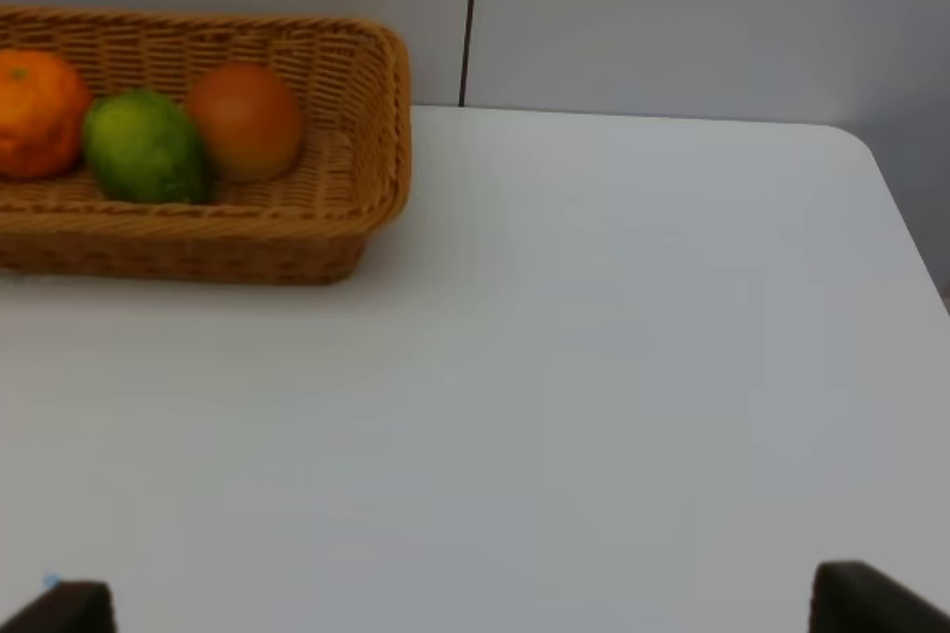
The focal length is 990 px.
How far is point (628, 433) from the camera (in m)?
0.485
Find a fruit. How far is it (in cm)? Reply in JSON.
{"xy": [22, 101], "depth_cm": 54.2}
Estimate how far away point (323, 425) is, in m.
0.480
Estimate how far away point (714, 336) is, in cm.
53.6
